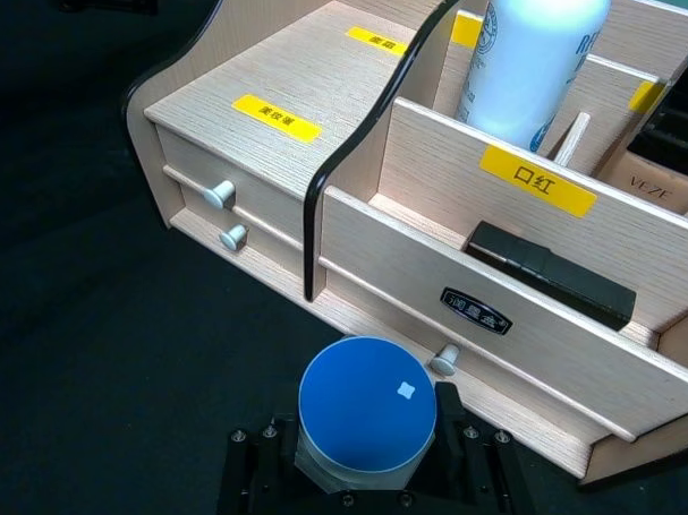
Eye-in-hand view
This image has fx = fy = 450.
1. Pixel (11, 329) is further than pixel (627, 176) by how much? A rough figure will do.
4 centimeters.
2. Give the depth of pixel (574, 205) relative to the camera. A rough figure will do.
19 centimeters.
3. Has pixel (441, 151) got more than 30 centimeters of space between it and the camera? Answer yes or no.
No.
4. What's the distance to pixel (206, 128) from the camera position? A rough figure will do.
22 centimeters.
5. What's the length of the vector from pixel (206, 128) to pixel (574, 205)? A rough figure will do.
17 centimeters.
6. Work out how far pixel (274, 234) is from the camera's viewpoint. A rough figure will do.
23 centimeters.
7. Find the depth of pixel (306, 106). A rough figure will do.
23 centimeters.
